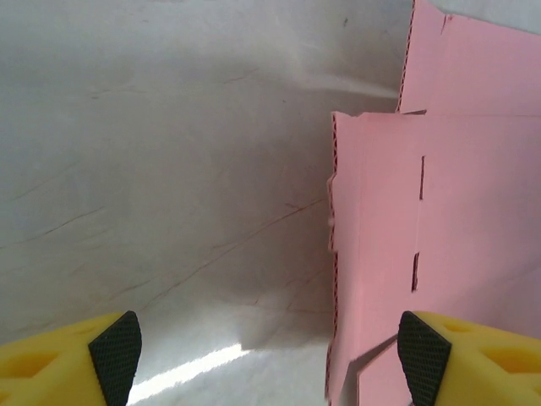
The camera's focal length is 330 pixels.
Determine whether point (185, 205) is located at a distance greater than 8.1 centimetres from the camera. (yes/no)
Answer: Yes.
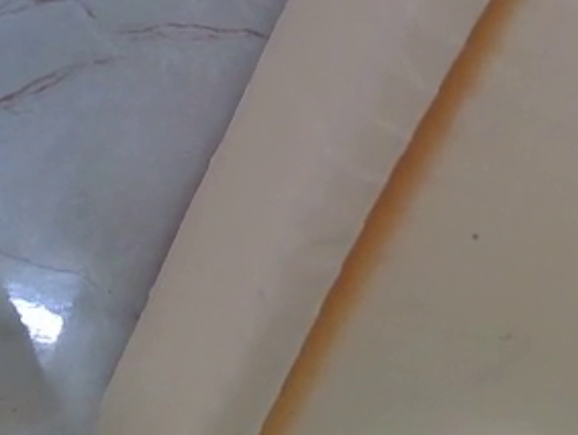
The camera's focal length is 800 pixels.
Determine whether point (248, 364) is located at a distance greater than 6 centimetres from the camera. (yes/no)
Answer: Yes.
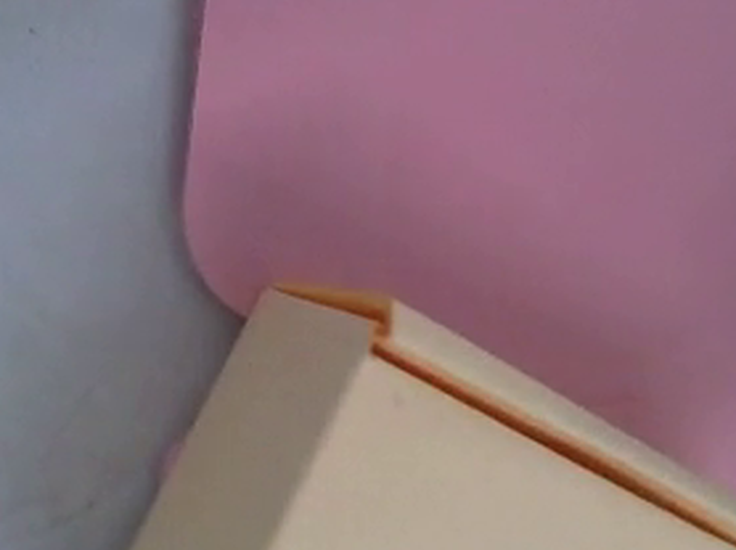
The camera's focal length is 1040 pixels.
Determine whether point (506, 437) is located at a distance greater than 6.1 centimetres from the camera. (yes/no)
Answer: Yes.
